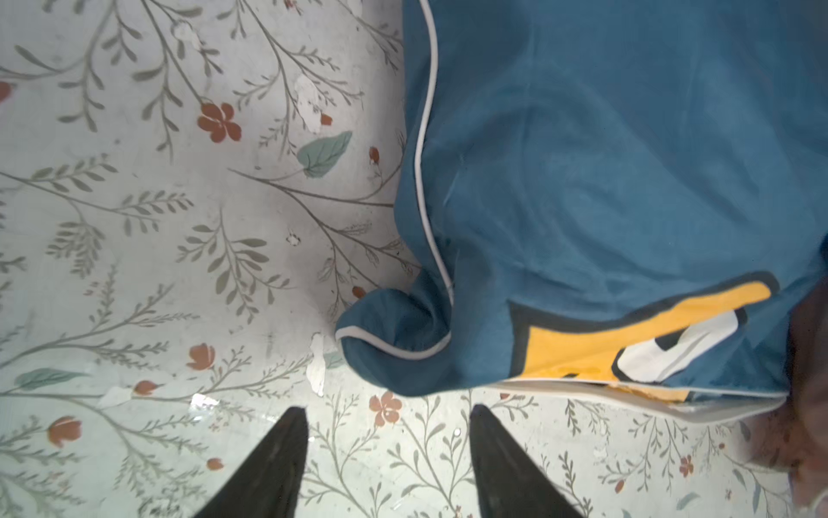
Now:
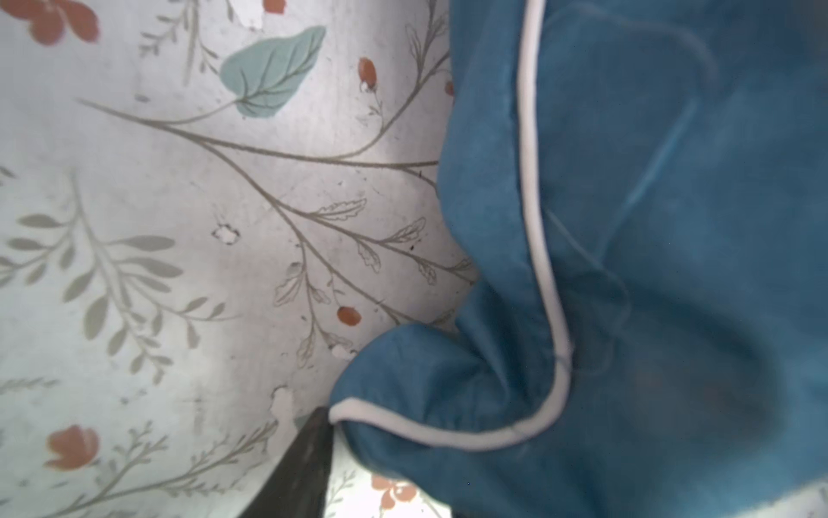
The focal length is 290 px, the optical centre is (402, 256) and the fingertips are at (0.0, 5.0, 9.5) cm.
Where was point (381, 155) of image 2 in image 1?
[381, 198]
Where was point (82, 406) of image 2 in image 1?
[209, 332]
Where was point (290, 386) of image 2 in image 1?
[322, 333]
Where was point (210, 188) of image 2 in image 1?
[287, 214]
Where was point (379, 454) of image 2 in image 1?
[368, 363]
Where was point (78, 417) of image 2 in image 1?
[206, 339]
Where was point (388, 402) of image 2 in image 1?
[374, 331]
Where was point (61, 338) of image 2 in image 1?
[203, 292]
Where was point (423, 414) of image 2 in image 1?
[394, 341]
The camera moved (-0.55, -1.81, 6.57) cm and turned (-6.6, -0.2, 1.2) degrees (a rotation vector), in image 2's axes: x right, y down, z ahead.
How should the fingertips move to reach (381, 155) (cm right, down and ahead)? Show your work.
Match in image 1: (381, 198)
Lens distortion: small
With the camera's turn undone = (381, 198) rotated by (6.6, 0.2, -1.2) degrees = (380, 163)
Parallax in y = 163 - 155 = 8 px, too small to triangulate
Depth by eye: about 9.3 cm
Right of the camera: about -0.7 cm
Down from the camera: about -3.1 cm
From the fingertips = (right, down, depth) - fingertips = (-0.7, -3.1, 9.3) - (0.0, 5.0, 9.5) = (-0.7, -8.1, -0.2) cm
If I closed now, would that point be between the fingertips? no
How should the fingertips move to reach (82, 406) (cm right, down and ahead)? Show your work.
Match in image 1: (209, 332)
Lens distortion: small
With the camera's turn undone = (209, 332) rotated by (6.6, 0.2, -1.2) degrees = (216, 301)
Parallax in x = 216 - 82 = 134 px
Pixels from centre = 216 - 402 = -186 px
Depth = (focal length * move right - pixels from centre * move ahead) / parallax = (290 * (-0.55) - (-186) * 6.57) / 134 = (-159.5 - (-1222.02)) / 134 = 1062.52 / 134 = 7.9 cm
Right of the camera: about -8.8 cm
Down from the camera: about 3.9 cm
From the fingertips = (right, down, depth) - fingertips = (-8.8, 3.9, 7.9) - (0.0, 5.0, 9.5) = (-8.8, -1.1, -1.6) cm
If I closed now, would that point be between the fingertips? no
